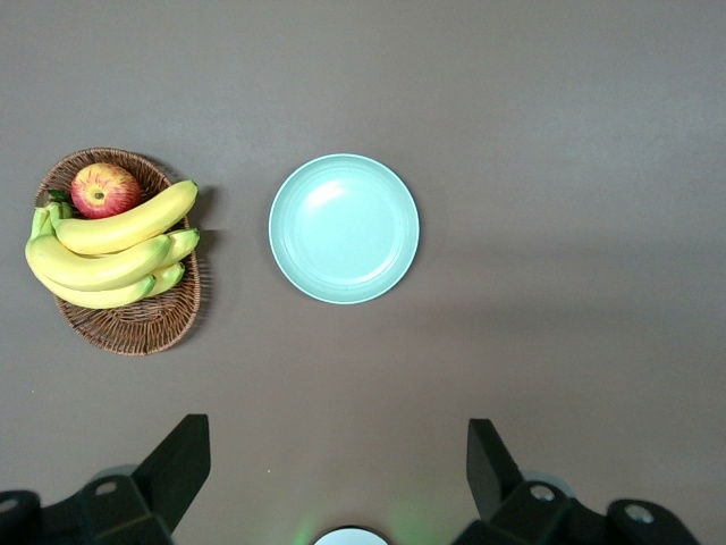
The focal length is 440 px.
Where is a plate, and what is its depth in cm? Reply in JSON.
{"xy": [344, 216], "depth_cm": 59.5}
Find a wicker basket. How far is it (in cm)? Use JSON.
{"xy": [142, 328], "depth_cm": 62.2}
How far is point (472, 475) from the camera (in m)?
0.141
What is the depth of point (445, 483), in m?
0.680
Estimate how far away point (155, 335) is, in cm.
61.6
